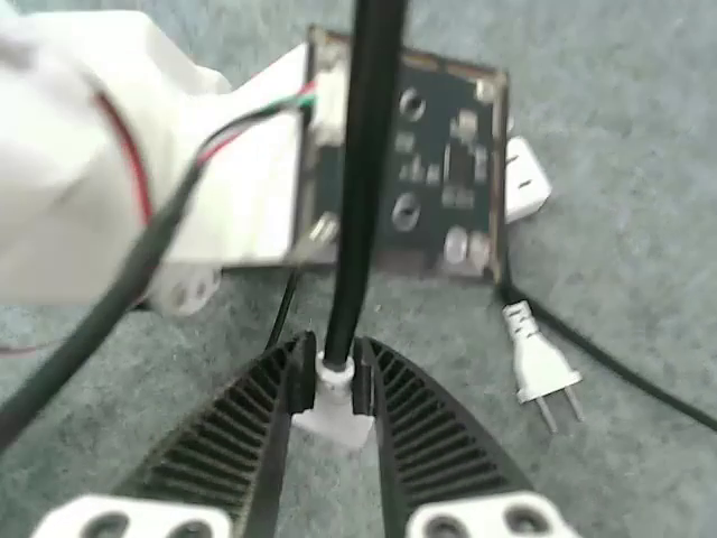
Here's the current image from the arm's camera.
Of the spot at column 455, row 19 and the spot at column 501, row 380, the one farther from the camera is the spot at column 455, row 19.
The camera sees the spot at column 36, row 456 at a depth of 7.7 inches.
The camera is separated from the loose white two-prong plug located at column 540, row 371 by 8.3 inches.
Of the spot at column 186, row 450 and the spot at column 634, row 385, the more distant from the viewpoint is the spot at column 634, row 385.
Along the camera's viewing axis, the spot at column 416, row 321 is 8.8 inches out.
